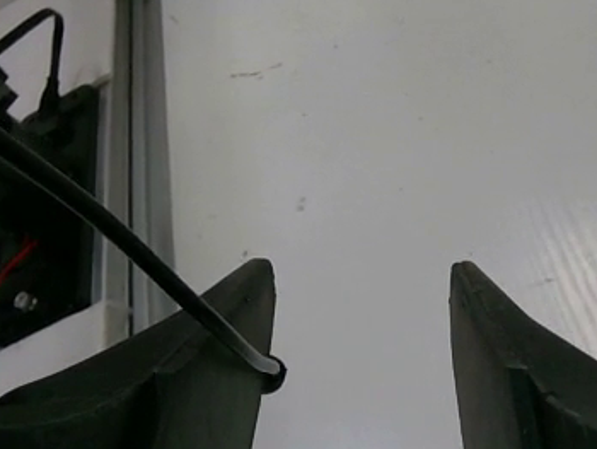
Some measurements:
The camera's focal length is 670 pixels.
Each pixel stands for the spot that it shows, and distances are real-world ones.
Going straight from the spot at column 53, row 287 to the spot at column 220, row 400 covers 345 mm.
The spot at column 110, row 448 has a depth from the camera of 67 mm.
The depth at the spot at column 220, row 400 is 106 mm.
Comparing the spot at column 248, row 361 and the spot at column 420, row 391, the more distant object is the spot at column 420, row 391.
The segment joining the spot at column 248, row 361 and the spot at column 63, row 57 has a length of 507 mm.
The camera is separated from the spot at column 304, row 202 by 368 mm.
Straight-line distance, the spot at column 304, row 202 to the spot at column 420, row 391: 129 mm.
